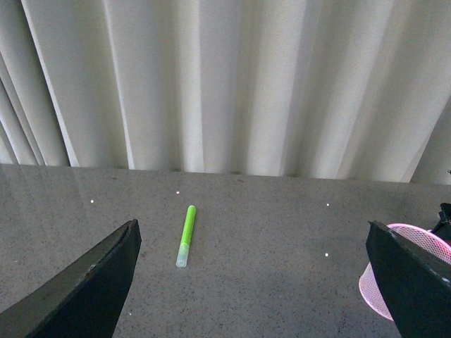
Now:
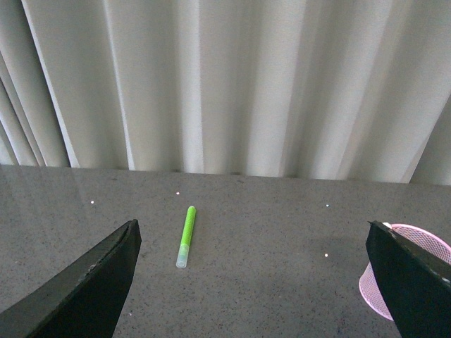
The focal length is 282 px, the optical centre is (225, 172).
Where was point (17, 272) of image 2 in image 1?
[17, 272]
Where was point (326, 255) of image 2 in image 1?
[327, 254]
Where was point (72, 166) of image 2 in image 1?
[72, 165]
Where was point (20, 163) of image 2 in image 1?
[20, 162]
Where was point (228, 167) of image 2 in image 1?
[228, 167]
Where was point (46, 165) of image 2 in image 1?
[46, 164]
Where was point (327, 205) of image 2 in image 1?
[327, 204]
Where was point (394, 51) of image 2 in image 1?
[395, 50]
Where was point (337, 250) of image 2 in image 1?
[338, 249]
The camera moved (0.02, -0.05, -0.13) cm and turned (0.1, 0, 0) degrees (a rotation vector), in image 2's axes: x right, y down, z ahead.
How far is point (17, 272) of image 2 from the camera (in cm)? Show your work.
Same point in image 1: (17, 272)
Lens distortion: small
Without the rotation = (17, 272) rotated by (-0.1, 0, 0) degrees = (17, 273)
Shift in y = 273 - 272 = 1 px, too small to triangulate
Estimated depth ≈ 41.1 cm
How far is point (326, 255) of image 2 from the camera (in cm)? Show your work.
Same point in image 1: (327, 254)
Lens distortion: small
Without the rotation = (327, 254) rotated by (-0.1, 0, 0) degrees = (327, 255)
Shift in x = 327 - 326 = 1 px, too small to triangulate
Estimated depth ≈ 46.3 cm
